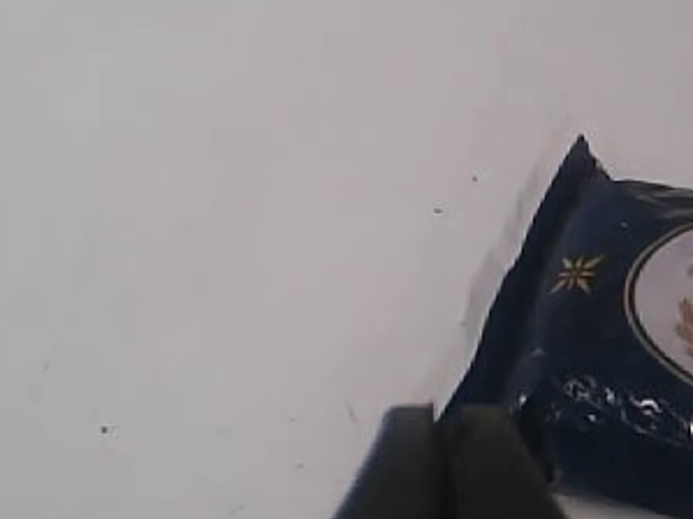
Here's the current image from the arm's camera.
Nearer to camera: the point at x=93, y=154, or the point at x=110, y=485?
point at x=110, y=485
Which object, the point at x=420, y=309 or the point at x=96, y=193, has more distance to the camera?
point at x=96, y=193
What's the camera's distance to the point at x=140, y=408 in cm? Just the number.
30.0
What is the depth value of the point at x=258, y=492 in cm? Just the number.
27.4
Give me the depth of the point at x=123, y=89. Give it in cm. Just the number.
39.8
